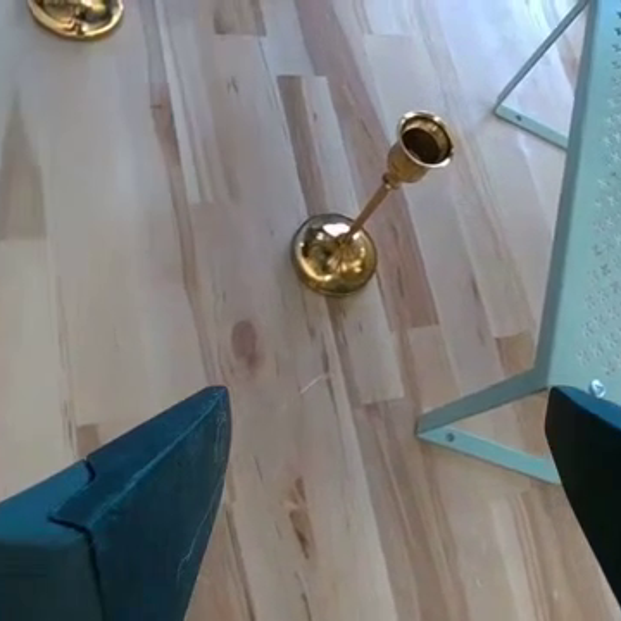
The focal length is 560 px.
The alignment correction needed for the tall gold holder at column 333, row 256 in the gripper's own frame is 1 in left and 2 in down.
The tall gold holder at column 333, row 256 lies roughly 12 in from the fingertips.
